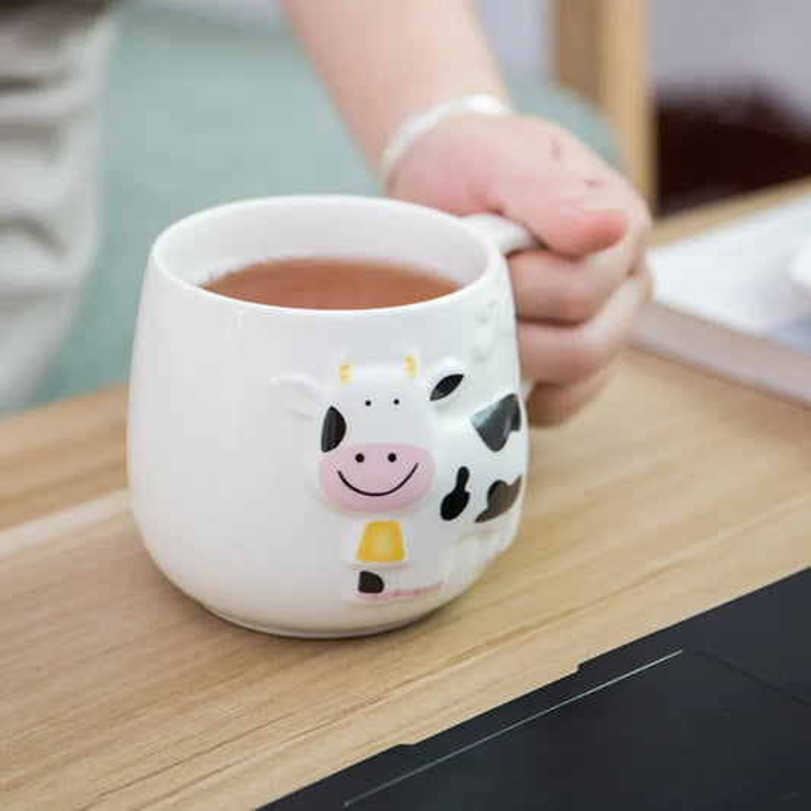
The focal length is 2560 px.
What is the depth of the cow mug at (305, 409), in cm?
55.0
